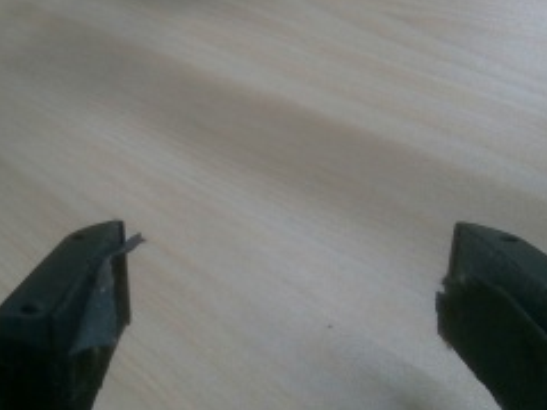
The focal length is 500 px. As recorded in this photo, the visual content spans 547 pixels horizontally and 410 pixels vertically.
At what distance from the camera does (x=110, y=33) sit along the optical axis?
244mm

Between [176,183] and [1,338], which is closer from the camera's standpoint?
[1,338]

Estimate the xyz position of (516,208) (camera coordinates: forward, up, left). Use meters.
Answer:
(0.161, -0.001, -0.076)

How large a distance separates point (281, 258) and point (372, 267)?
0.095ft

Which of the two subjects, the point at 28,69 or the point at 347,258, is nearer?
the point at 347,258

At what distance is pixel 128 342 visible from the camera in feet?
0.50

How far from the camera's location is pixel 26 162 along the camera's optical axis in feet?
0.67

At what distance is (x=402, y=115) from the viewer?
0.618 ft

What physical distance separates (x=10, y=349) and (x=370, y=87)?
166 mm

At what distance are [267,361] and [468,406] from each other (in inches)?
2.16

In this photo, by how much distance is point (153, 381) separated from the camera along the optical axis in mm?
145

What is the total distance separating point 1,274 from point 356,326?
0.13 m

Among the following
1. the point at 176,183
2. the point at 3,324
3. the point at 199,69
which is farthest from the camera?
the point at 199,69

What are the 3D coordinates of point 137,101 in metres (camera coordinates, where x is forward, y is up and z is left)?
(0.213, 0.045, 0.059)

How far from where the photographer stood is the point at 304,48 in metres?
0.21

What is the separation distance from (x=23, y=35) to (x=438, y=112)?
213 mm

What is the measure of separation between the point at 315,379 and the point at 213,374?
30mm

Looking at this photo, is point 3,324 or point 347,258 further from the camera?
point 347,258

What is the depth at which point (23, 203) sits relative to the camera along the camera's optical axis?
7.51 inches

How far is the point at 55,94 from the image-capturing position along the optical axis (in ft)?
0.74

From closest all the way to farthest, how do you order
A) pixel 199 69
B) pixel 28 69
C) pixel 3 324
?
pixel 3 324 < pixel 199 69 < pixel 28 69

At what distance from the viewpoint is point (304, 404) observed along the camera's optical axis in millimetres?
136

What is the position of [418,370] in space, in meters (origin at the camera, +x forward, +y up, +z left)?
(0.138, -0.046, -0.040)
